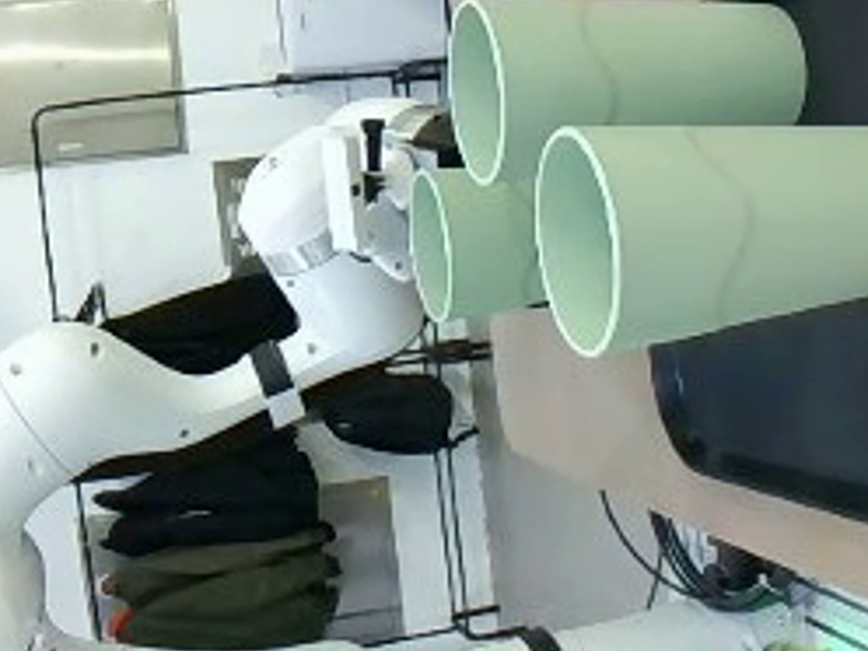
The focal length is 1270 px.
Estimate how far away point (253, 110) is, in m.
4.27
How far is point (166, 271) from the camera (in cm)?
423.7
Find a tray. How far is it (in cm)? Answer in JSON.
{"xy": [866, 407], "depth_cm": 56.9}
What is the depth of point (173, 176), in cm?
423.6
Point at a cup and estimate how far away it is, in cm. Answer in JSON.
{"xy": [554, 64], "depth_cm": 53.7}
